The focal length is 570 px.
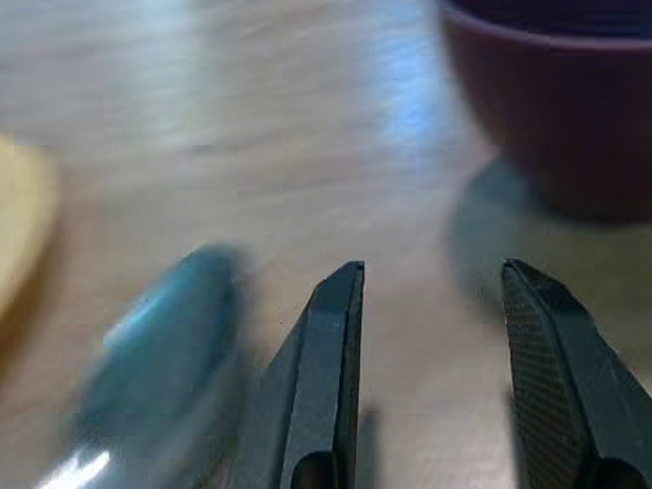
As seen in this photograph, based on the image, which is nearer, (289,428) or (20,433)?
(289,428)

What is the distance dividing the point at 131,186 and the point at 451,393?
0.418ft

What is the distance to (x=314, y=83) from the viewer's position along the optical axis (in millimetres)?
225

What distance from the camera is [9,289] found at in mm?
146

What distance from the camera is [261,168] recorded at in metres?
0.19

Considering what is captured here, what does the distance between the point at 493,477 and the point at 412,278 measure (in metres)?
0.05

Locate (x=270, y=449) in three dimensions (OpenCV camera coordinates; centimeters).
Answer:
(-0.6, 2.4, 6.8)

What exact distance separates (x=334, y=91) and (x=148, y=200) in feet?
0.27

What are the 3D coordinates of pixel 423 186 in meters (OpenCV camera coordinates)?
(0.029, -0.017, 0.166)

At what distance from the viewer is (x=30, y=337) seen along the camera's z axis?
149mm

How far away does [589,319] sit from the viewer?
0.262ft

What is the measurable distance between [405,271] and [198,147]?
0.10 meters

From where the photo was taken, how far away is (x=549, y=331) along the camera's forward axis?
0.08m

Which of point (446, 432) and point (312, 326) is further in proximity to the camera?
point (446, 432)

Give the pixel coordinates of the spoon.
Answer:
(155,366)

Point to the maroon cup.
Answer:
(623, 59)

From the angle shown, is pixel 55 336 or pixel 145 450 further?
pixel 55 336

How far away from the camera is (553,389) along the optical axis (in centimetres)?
7.5

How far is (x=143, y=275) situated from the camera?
0.520 feet
